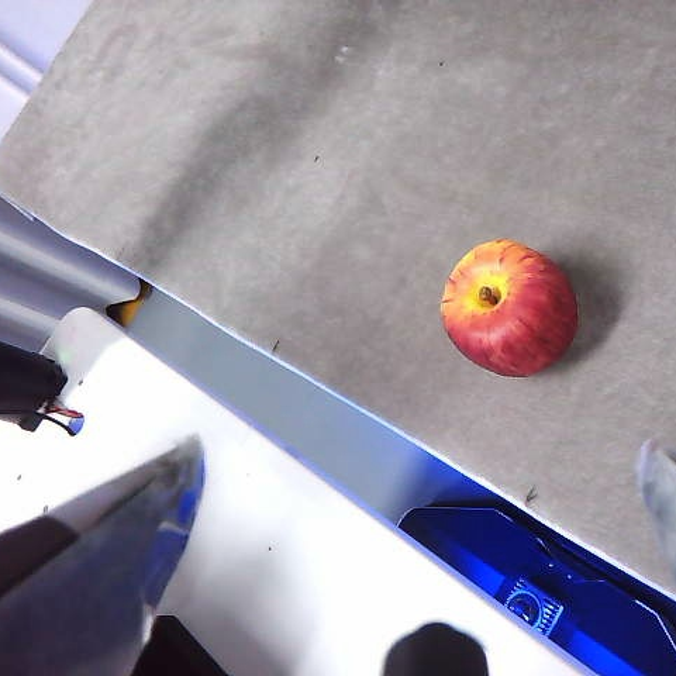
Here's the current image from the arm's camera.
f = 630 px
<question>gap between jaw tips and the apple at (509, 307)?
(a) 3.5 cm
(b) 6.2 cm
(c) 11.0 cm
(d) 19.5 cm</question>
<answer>d</answer>
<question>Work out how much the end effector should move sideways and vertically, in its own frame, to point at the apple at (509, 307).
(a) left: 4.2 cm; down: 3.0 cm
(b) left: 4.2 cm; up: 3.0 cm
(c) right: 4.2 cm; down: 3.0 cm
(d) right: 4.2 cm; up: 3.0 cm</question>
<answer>c</answer>
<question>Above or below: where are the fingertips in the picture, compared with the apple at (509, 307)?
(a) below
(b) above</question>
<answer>a</answer>
